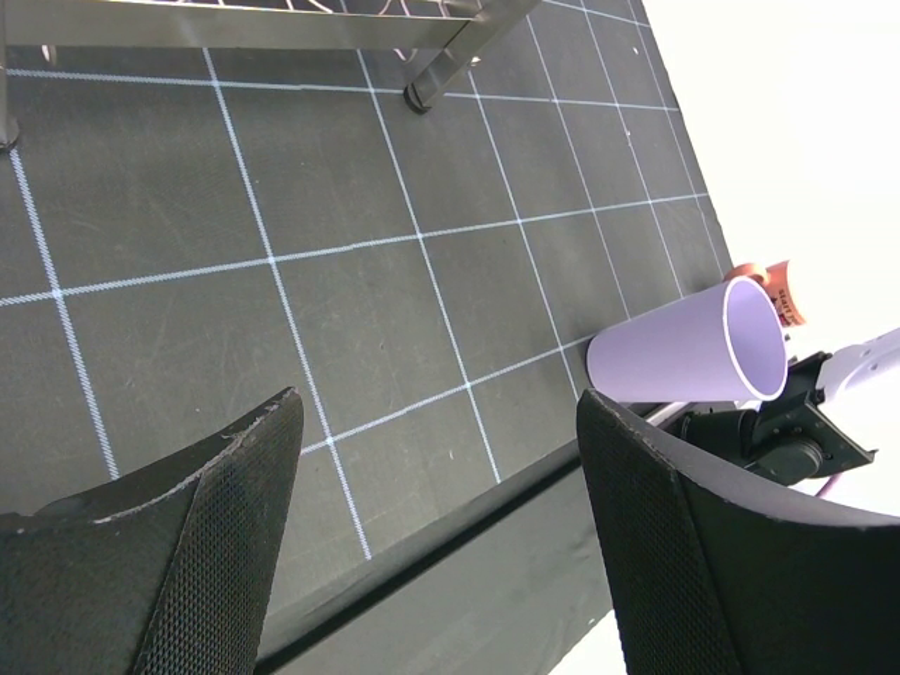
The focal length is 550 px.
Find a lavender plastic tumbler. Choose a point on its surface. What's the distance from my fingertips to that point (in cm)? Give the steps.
Where the fingertips would meet: pixel (438, 408), depth ≈ 14.9 cm
Lavender plastic tumbler: pixel (710, 345), depth ≈ 36.2 cm
Ahead = object depth − fingertip depth = 36.2 − 14.9 = 21.3 cm
Right of the fingertips ≈ 17.4 cm
Down from the fingertips ≈ -1.5 cm
Total distance = √(ahead² + right² + down²) = √(21.3² + 17.4² + (-1.5)²) = 27.5 cm
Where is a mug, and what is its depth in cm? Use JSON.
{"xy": [774, 277], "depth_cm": 54.5}
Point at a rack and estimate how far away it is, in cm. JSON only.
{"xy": [464, 27], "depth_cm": 34.2}
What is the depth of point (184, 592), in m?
0.08
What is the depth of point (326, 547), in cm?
29.8
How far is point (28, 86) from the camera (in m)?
0.26
